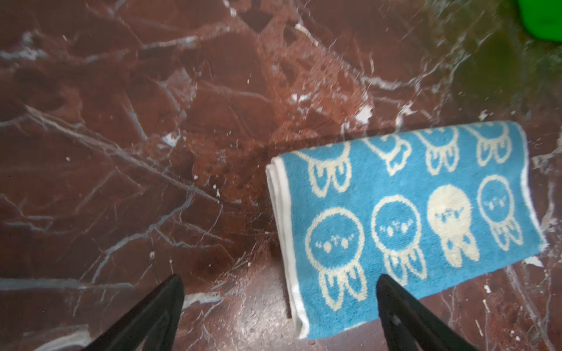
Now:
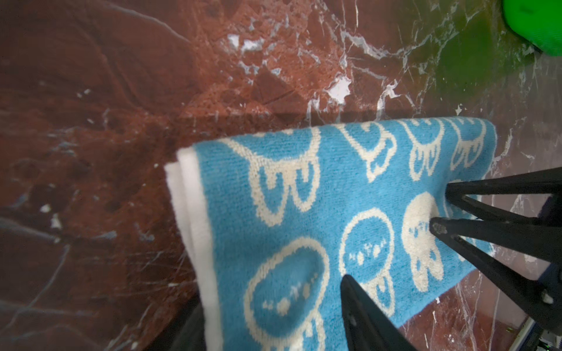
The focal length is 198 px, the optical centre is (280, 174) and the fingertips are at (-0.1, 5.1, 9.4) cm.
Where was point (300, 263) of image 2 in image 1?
[338, 223]
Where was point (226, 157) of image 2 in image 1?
[297, 159]
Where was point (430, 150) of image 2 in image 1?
[447, 150]
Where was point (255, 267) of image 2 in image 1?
[311, 220]
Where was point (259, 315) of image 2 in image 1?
[314, 251]
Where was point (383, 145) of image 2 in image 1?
[399, 149]
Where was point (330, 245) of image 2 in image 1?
[363, 217]
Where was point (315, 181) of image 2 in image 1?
[348, 173]
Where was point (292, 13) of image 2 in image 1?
[327, 74]
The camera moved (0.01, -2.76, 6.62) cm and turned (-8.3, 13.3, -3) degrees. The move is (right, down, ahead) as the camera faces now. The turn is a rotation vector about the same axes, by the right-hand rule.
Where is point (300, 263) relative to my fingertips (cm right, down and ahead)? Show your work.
In image 1: (338, 223)
Lens distortion: small
Corrected for the turn = (338, 223) rotated by (8.3, -13.3, 3) degrees = (288, 194)
Shift in y = 194 - 263 = -69 px
Pixels from centre = 194 - 174 = 20 px
Depth = (focal length * move down - pixels from centre * move ahead) / shift = (198 * (-2.76) - 20 * 6.62) / (-69) = (-546.48 - 132.4) / (-69) = -678.88 / (-69) = 9.8 cm
Right of the camera ≈ 1.0 cm
Down from the camera ≈ 4.2 cm
From the fingertips = (right, down, depth) - fingertips = (1.0, 4.2, 9.8) - (-0.1, 5.1, 9.4) = (1.1, -0.9, 0.4) cm
Is that point where the fingertips would close? maybe
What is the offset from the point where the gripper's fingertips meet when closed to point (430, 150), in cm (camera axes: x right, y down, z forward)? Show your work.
In image 1: (447, 150)
Lens distortion: small
Corrected for the turn = (447, 150) rotated by (8.3, -13.3, 3) degrees = (384, 133)
Shift in x = 384 - 430 = -46 px
Pixels from centre = 384 - 280 = 104 px
Depth = (focal length * move right - pixels from centre * move ahead) / shift = (198 * 0.01 - 104 * 6.62) / (-46) = (1.98 - 688.48) / (-46) = -686.5 / (-46) = 14.9 cm
Right of the camera ≈ 11.4 cm
Down from the camera ≈ -1.7 cm
From the fingertips = (right, down, depth) - fingertips = (11.4, -1.7, 14.9) - (-0.1, 5.1, 9.4) = (11.5, -6.8, 5.5) cm
Is that point where the fingertips would close? no
